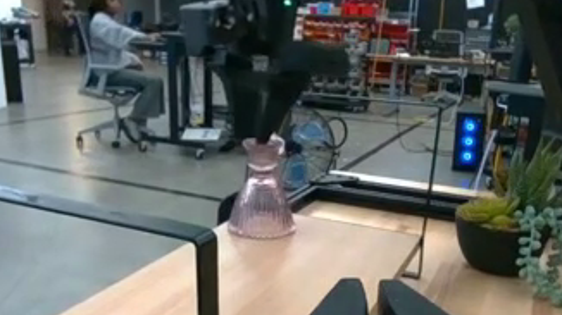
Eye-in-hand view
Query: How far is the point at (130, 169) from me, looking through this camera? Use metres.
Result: 3.37 metres
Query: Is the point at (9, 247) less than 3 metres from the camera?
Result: yes
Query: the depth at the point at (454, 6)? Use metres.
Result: 4.13 metres
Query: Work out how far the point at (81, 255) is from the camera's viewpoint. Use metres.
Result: 2.45 metres
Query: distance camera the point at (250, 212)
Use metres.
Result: 0.56 metres
